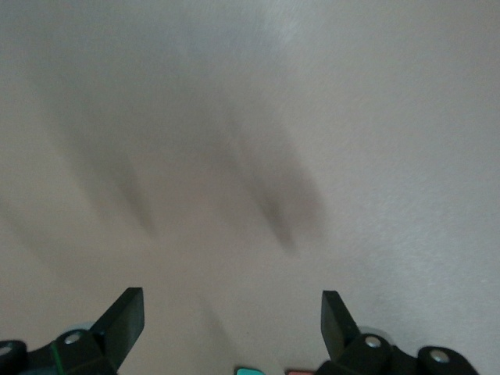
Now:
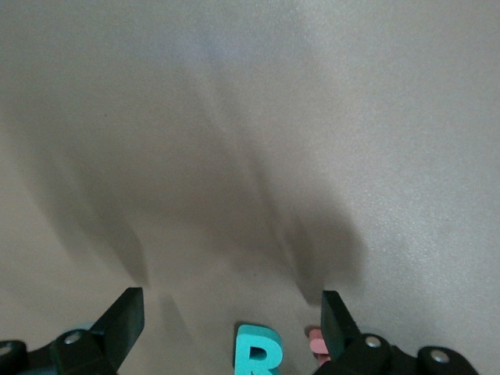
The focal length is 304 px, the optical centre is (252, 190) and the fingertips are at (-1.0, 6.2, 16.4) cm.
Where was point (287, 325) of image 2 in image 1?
[271, 369]
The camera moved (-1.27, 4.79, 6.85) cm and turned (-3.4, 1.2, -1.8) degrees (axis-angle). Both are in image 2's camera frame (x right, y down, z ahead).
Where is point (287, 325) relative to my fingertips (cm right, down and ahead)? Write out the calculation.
Same point in image 1: (271, 369)
Lens distortion: small
Corrected for the turn = (271, 369) rotated by (3.4, -1.2, 1.8) degrees = (259, 346)
Parallax in x = 259 - 287 = -28 px
Pixels from centre = 259 - 252 = 7 px
Depth = (focal length · move right - pixels from centre · move ahead) / parallax = (304 · (-1.27) - 7 · 6.85) / (-28) = (-386.08 - 47.95) / (-28) = -434.03 / (-28) = 15.5 cm
Right of the camera = (x - centre x) · depth / focal length = (287 - 252) · 15.5 / 304 = 1.8 cm
Down from the camera = (y - centre y) · depth / focal length = (325 - 190) · 15.5 / 304 = 6.9 cm
Offset = (right, down, depth) - fingertips = (1.8, 6.9, 15.5) - (-1.0, 6.2, 16.4) = (2.8, 0.7, -0.9) cm
Would the fingertips close on that exact spot? maybe
